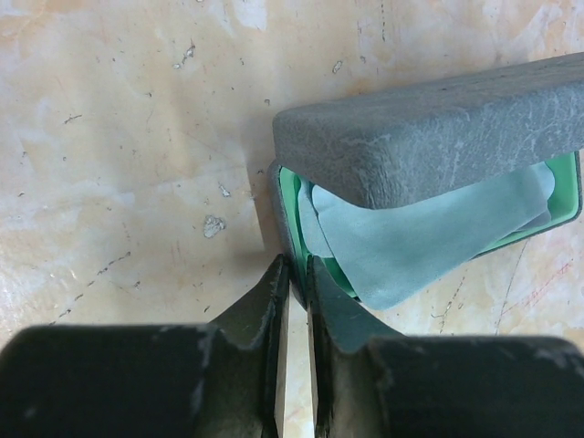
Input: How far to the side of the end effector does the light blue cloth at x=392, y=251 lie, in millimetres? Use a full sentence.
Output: Centering the tool tip on the light blue cloth at x=392, y=251 calls for a sideways translation of 41 mm right.
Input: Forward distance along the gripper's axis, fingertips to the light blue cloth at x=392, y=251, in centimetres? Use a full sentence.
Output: Looking down the gripper's axis, the fingertips are behind the light blue cloth at x=392, y=251 by 0.9 cm.
